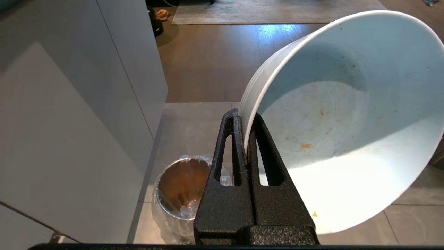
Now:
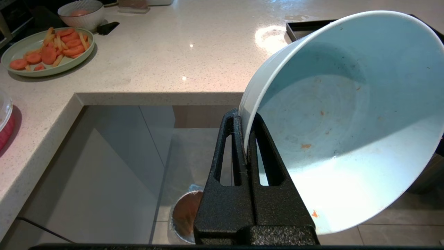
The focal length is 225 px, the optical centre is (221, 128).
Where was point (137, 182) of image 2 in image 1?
[114, 143]
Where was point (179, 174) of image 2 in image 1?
[172, 150]
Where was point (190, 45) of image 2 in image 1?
out of view
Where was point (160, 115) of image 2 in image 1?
[147, 75]
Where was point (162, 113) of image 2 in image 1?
[150, 73]
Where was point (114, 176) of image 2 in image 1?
[76, 122]
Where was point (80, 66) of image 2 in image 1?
out of view
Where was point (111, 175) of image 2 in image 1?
[69, 118]
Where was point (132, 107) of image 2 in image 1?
[105, 43]
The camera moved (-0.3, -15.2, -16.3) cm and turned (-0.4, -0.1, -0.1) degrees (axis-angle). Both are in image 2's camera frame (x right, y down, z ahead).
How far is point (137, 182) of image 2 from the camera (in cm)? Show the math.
Match in image 1: (114, 143)
Lens distortion: small
Corrected for the turn = (114, 143) rotated by (0.4, 0.1, 0.1) degrees = (115, 141)
Shift in y = 141 - 182 = -41 px
Pixels from centre = 141 - 128 = 13 px
Depth = (focal length * move down - pixels from centre * move ahead) / shift = (225 * (-15.2) - 13 * (-16.3)) / (-41) = (-3420 - (-211.9)) / (-41) = -3208.1 / (-41) = 78.2 cm
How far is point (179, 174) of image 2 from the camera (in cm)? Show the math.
Match in image 1: (172, 150)
Lens distortion: small
Corrected for the turn = (172, 150) rotated by (0.4, 0.1, 0.1) degrees = (172, 148)
Shift in y = 148 - 174 = -26 px
Pixels from centre = 148 - 128 = 20 px
Depth = (focal length * move down - pixels from centre * move ahead) / shift = (225 * (-15.2) - 20 * (-16.3)) / (-26) = (-3420 - (-326)) / (-26) = -3094 / (-26) = 119.0 cm
